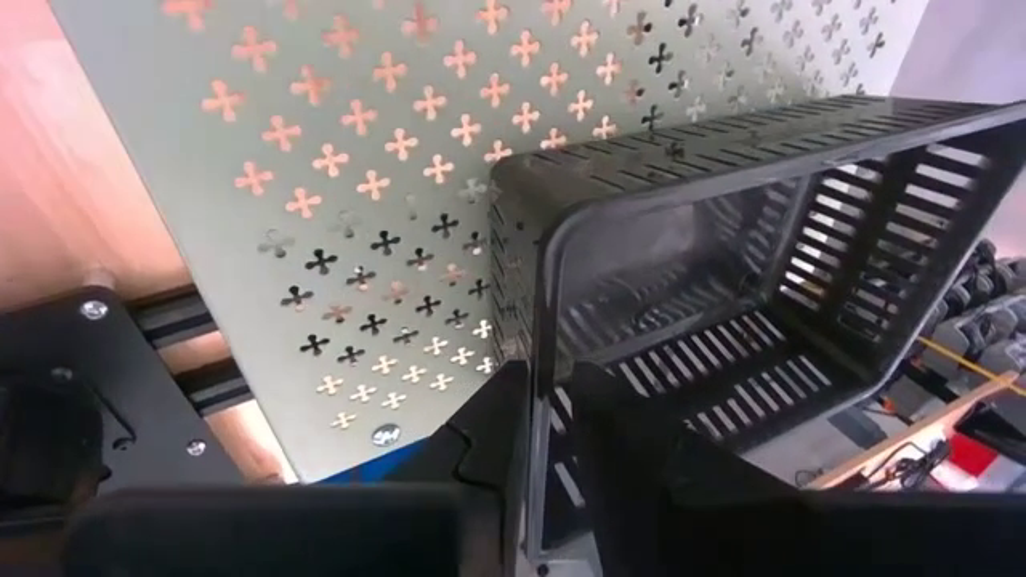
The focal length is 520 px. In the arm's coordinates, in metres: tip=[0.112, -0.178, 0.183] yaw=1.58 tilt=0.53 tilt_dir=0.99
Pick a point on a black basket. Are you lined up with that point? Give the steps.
Black basket: at (728, 250)
Where the gripper would land: (503, 309)
Error right in the picture ~ 0.106 m
Error up in the picture ~ -0.025 m (measured in the arm's xy plane; from this camera angle, the point appears above the landing spot)
Picture right, in the arm's axes = (cos(yaw), sin(yaw)) = (cos(1.58), sin(1.58)) = (-0.009, 1.000)
Picture up, in the arm's axes = (-sin(yaw), cos(yaw)) = (-1.000, -0.009)
Move = error right * picture right + error up * picture up = 0.106 * (-0.009, 1.000) + (-0.025) * (-1.000, -0.009) = (0.024, 0.106) m
Goal = tip + move = (0.112, -0.178) + (0.024, 0.106) = (0.136, -0.072) m
Length of the move = sqrt(0.024**2 + 0.106**2) = 0.109 m
Lined up (within 0.02 m)? 0.109 >= 0.02, so no
